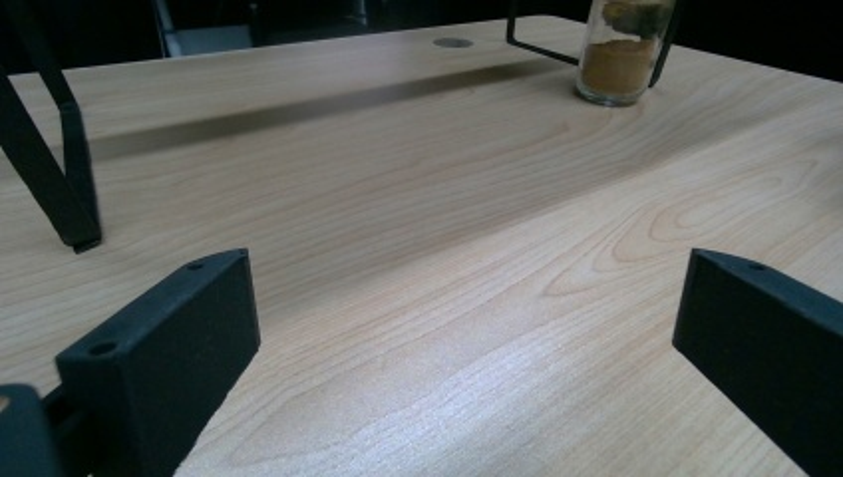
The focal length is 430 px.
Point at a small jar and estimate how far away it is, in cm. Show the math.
Location: (619, 52)
Endpoints: (582, 41), (662, 57)
Span in the image = √((662 − 582)² + (57 − 41)²) = 82 px
Physical span ≈ 8.3 cm
Depth = focal length × physical span / span in the image = 430 × 8.3 / 82 = 43.5 cm
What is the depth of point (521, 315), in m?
0.210
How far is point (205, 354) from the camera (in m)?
0.073
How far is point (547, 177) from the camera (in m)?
0.329
